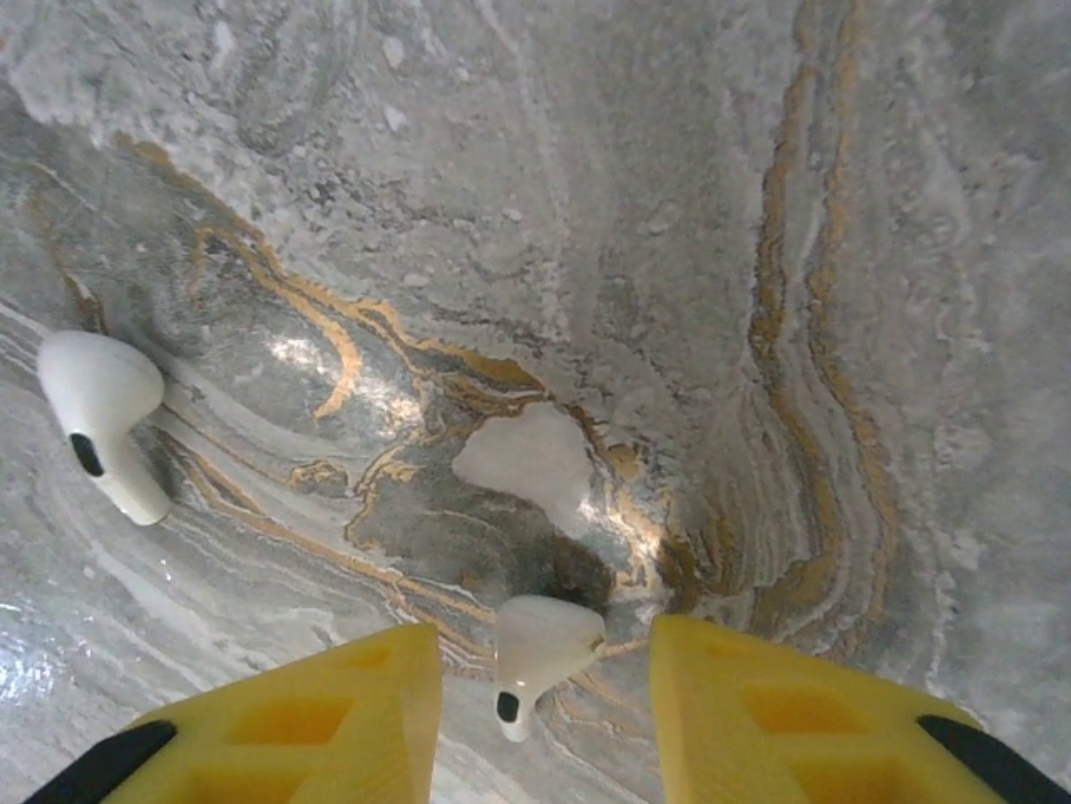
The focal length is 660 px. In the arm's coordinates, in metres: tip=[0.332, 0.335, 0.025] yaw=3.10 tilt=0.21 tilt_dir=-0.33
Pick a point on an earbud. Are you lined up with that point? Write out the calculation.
Earbud: at (102, 386)
Where the gripper would land: (545, 650)
Gap right in the picture ≈ -0.060 m
Gap up in the picture ≈ 0.039 m
Picture right, in the arm's axes = (cos(yaw), sin(yaw)) = (cos(3.10), sin(3.10)) = (-0.999, 0.042)
Picture up, in the arm's axes = (-sin(yaw), cos(yaw)) = (-0.042, -0.999)
Move = gap right × picture right + gap up × picture up = -0.060 × (-0.999, 0.042) + 0.039 × (-0.042, -0.999) = (0.058, -0.041) m
New position = tip + move = (0.332, 0.335) + (0.058, -0.041) = (0.390, 0.294) m
Length of the move = √(0.058² + (-0.041)²) = 0.071 m
Lined up (within 0.02 m)? 0.071 ≥ 0.02, so no
